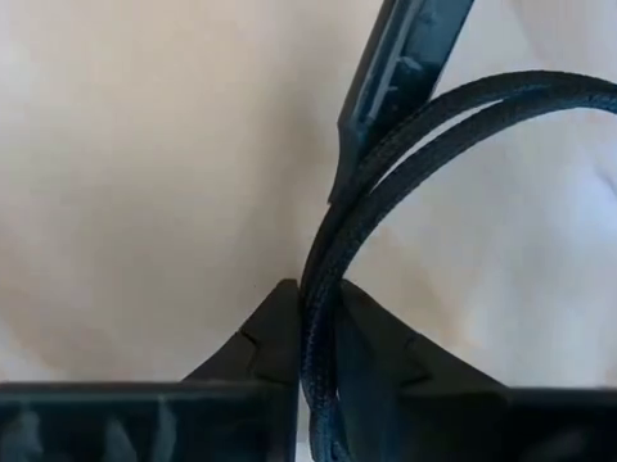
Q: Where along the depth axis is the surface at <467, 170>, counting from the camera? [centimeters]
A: ~14.2 cm
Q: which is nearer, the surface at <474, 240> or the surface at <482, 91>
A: the surface at <482, 91>
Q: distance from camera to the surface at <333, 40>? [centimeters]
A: ~11.9 cm
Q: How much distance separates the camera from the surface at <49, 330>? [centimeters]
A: ~8.9 cm
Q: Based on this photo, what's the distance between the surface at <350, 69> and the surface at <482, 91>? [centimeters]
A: ~4.0 cm
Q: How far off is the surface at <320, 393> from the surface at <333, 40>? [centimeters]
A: ~9.5 cm
